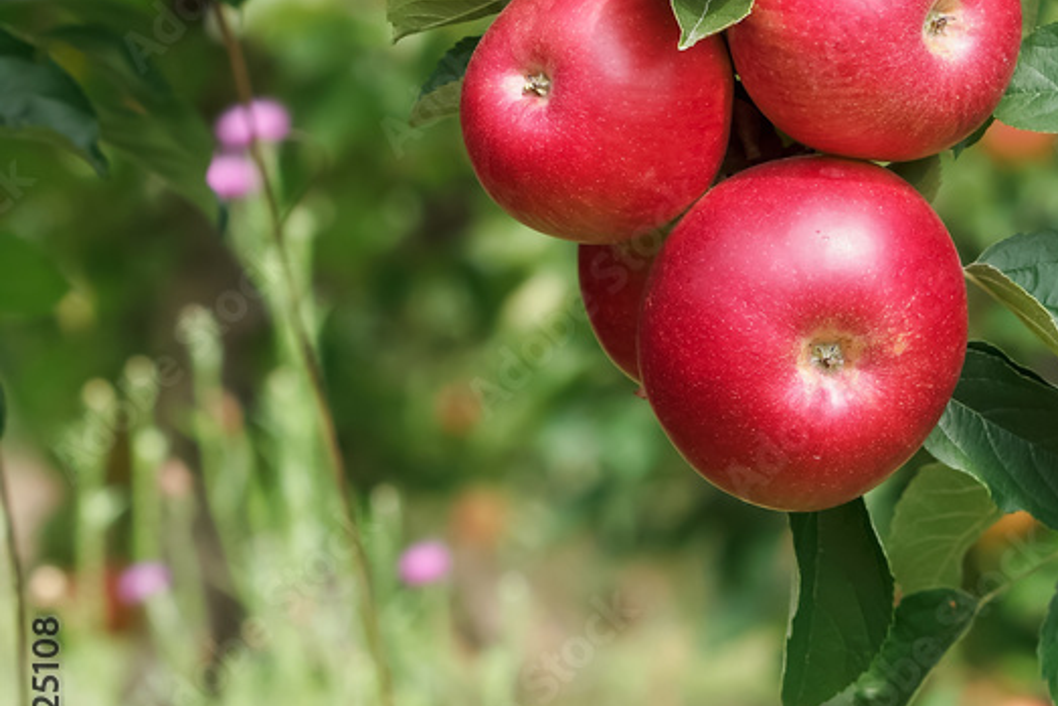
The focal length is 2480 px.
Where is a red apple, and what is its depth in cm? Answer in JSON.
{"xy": [804, 332], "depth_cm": 53.5}
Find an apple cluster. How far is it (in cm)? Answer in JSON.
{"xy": [814, 59], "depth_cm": 53.7}
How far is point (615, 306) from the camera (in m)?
0.60
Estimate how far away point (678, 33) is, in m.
0.55
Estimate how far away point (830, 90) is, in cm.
53.9
